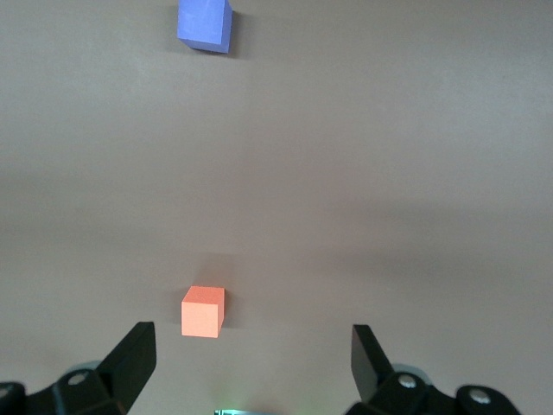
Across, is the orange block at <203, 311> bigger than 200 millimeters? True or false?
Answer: False
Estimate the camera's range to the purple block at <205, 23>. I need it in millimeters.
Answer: It's 437 millimeters away.
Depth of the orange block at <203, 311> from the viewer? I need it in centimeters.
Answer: That's 54.8 centimeters.
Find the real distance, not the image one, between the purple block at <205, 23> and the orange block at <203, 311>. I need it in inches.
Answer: Around 16.9 inches, point to point.
